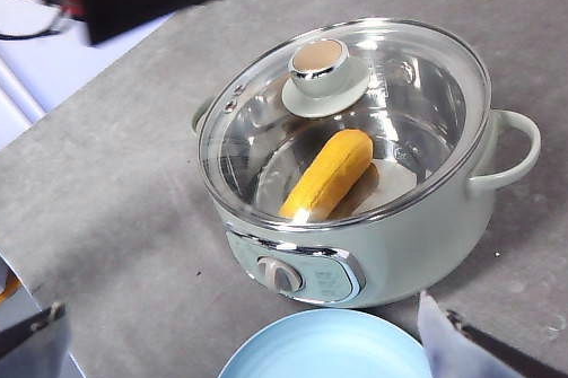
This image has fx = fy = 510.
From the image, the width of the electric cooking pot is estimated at 9.9 in.
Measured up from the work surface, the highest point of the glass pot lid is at 7.4 in.
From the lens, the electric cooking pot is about 17.6 in away.
